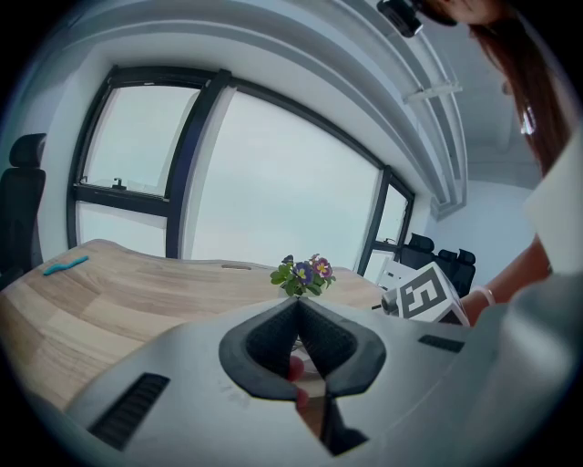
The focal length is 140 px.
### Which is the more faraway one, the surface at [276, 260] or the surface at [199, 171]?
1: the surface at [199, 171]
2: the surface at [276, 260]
2

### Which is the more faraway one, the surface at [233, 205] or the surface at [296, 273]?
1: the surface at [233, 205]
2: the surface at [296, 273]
1

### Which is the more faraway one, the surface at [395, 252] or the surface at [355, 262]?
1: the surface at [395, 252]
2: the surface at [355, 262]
1

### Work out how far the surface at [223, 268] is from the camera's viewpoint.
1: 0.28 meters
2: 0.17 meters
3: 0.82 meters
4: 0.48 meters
4

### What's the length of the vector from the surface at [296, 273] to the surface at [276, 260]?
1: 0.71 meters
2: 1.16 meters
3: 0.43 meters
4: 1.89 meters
1

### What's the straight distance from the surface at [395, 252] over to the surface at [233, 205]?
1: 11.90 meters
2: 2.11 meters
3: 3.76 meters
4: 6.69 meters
2

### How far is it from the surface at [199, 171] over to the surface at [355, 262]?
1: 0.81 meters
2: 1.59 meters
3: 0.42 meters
2

